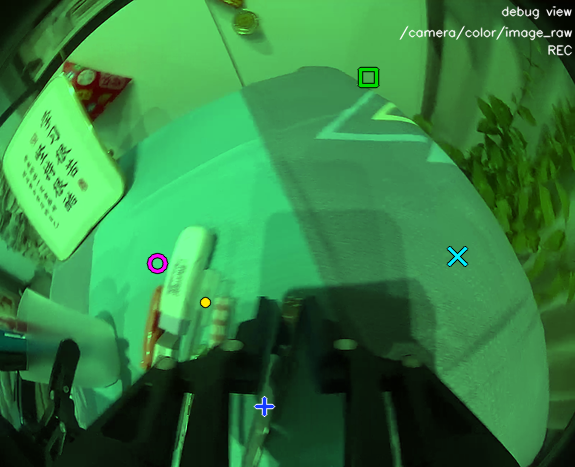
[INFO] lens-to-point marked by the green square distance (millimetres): 449
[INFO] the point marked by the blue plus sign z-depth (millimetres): 102
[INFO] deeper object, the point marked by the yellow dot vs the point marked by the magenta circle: point marked by the magenta circle
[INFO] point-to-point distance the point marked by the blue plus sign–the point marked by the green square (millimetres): 695
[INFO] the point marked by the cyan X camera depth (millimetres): 116
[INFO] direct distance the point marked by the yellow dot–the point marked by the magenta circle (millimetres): 69
